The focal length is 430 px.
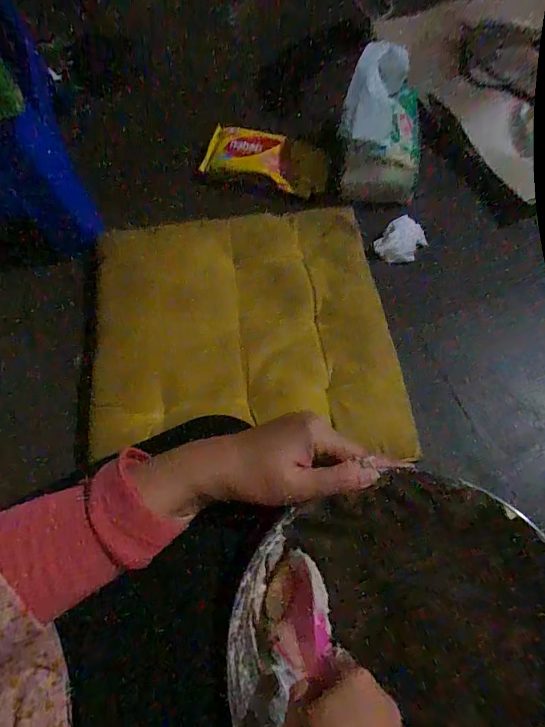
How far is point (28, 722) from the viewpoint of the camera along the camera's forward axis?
26.7cm

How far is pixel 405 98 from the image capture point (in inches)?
24.75

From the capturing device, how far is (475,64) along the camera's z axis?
2.064 ft

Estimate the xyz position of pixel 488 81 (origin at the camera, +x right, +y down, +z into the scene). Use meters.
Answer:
(0.320, -0.418, 0.637)

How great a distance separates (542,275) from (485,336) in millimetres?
110

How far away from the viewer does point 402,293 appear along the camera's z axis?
58.1cm

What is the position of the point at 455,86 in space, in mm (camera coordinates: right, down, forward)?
(277, -418, 649)

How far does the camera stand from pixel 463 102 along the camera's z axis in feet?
2.167

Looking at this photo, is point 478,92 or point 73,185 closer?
point 73,185

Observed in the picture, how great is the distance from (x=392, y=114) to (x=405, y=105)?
0.044 meters

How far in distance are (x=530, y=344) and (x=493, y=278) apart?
0.324ft

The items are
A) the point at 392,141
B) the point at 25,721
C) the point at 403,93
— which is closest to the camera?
the point at 25,721

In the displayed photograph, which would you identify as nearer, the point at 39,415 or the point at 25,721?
the point at 25,721

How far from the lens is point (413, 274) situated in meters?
0.587

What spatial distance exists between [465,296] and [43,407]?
55.3cm

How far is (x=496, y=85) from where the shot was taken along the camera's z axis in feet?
2.094

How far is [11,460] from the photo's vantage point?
1.594ft

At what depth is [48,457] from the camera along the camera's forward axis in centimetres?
50.8

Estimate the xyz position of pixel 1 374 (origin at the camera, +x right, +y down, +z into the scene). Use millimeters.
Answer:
(-311, 13, 492)

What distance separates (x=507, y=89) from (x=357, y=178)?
0.275m

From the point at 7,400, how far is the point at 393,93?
0.653 metres

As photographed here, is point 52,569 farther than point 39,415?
No

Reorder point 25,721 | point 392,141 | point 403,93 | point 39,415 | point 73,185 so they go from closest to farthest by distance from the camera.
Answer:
1. point 25,721
2. point 73,185
3. point 39,415
4. point 392,141
5. point 403,93
